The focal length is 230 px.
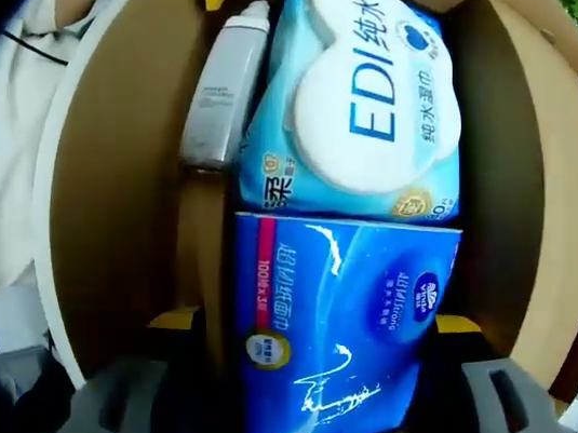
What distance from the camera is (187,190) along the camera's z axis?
113mm

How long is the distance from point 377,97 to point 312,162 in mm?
34

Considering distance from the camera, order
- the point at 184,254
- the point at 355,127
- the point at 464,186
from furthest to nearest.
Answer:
the point at 184,254 > the point at 464,186 > the point at 355,127

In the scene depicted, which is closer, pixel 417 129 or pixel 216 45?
pixel 417 129

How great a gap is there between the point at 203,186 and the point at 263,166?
0.053 meters

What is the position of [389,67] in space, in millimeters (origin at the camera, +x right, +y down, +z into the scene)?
(37, -57, 67)

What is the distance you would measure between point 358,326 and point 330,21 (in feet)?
0.384

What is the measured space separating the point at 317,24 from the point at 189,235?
119 mm

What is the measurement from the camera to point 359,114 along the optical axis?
0.221 ft

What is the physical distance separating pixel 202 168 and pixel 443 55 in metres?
0.130

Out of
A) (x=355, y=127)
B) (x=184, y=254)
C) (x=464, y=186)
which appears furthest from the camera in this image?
(x=184, y=254)

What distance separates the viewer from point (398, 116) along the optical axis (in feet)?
0.226

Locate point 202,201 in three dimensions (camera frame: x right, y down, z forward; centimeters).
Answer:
(-4.6, -0.8, 11.4)

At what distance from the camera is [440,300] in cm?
7.7

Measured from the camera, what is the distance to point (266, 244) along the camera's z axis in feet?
0.225

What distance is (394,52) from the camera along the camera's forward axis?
67 millimetres

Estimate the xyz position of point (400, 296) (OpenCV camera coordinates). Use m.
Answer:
(0.040, 0.030, 0.072)

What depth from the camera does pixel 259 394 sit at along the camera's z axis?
0.244ft

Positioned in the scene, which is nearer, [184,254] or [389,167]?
[389,167]

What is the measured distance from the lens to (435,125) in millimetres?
71

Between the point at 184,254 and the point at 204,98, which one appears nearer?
the point at 204,98

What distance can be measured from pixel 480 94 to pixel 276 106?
10.8 cm

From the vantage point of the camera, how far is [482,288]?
72 millimetres
